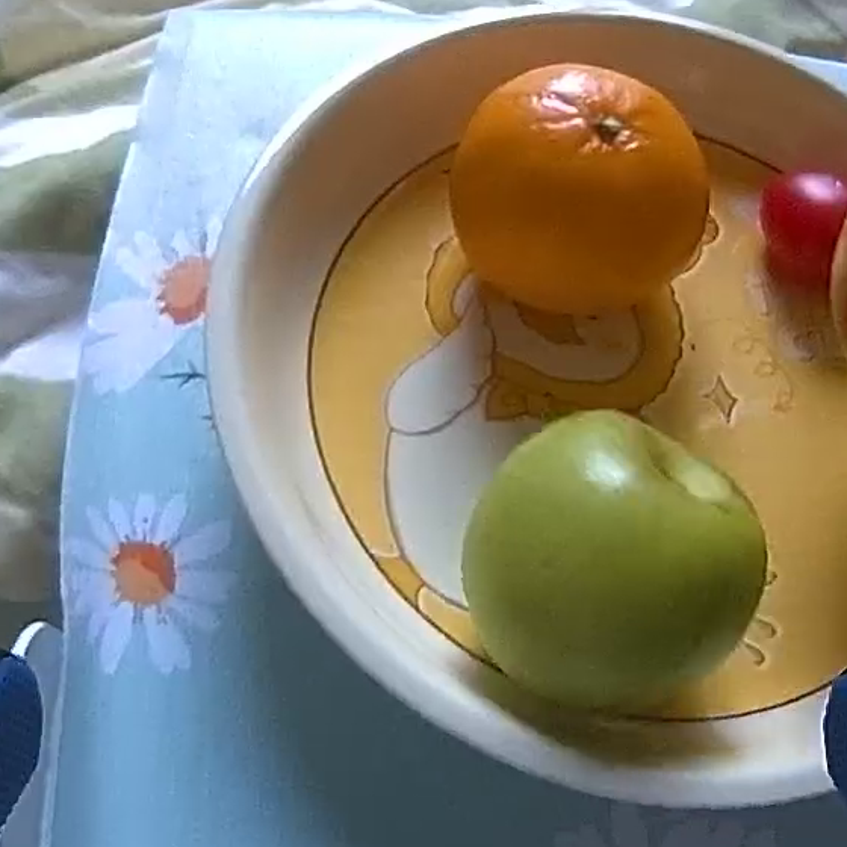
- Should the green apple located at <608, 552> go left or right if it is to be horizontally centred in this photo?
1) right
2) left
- 2
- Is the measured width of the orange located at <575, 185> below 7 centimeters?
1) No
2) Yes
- 2
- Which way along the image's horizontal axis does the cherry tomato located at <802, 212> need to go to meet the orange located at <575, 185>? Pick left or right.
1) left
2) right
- 1
